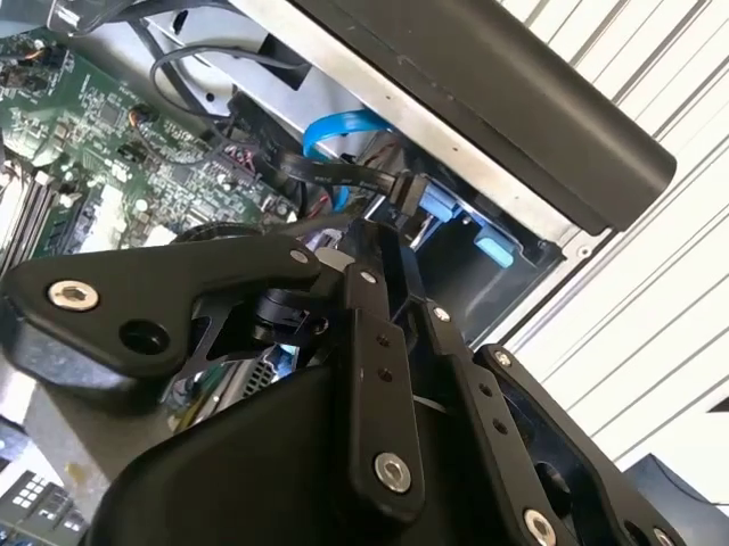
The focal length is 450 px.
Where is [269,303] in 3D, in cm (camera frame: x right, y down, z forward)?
(-2.2, 0.7, 10.4)

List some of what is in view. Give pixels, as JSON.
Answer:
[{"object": "disk wire", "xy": [404, 189]}, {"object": "blue cable", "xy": [337, 126]}]

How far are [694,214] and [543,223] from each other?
227 mm

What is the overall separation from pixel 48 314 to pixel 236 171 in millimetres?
261

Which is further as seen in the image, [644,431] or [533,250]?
[644,431]

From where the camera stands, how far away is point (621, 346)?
36.1 centimetres

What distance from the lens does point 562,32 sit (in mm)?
274

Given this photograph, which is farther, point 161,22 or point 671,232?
point 671,232

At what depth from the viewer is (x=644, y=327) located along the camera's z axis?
352 millimetres

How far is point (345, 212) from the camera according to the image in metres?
0.208

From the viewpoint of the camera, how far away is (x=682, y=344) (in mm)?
355

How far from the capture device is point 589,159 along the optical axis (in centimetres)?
15.2

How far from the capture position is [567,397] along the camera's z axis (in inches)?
15.18

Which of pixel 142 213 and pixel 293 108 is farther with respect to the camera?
pixel 142 213

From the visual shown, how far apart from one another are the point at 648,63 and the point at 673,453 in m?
0.469

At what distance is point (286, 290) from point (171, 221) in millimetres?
261

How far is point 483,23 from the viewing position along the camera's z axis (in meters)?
0.142

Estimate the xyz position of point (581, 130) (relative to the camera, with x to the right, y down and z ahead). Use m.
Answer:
(0.073, -0.047, 0.150)
